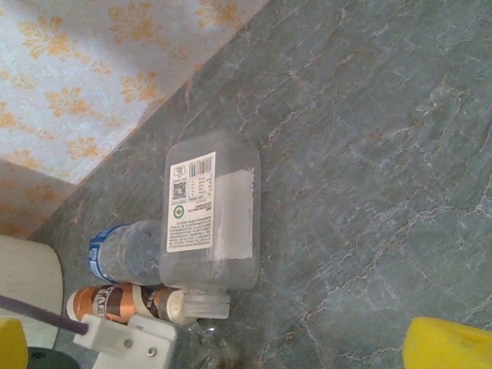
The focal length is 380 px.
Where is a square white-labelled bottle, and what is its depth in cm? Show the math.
Position in the image: (211, 215)
Edges: (208, 316), (212, 132)
Apparent size = sqrt((212 - 208)**2 + (316 - 132)**2) = 184 px
Real size ~ 15.9 cm
Depth = focal length * real size / apparent size = 380 * 15.9 / 184 = 32.8 cm
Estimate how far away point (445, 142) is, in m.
0.26
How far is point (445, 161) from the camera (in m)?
0.25
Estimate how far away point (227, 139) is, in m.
0.33
